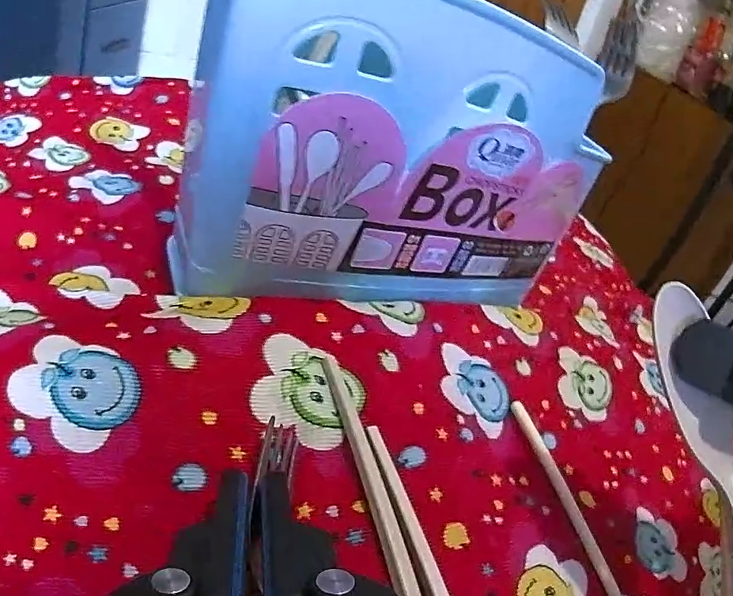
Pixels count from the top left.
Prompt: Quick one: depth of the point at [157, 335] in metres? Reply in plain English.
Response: It's about 0.144 metres away.

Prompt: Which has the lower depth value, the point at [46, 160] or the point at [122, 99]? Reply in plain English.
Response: The point at [46, 160] is closest.

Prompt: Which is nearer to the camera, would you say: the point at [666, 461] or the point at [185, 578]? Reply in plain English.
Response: The point at [185, 578], by the look of it.

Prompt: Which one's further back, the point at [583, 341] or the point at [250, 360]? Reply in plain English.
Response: The farther one is the point at [583, 341].

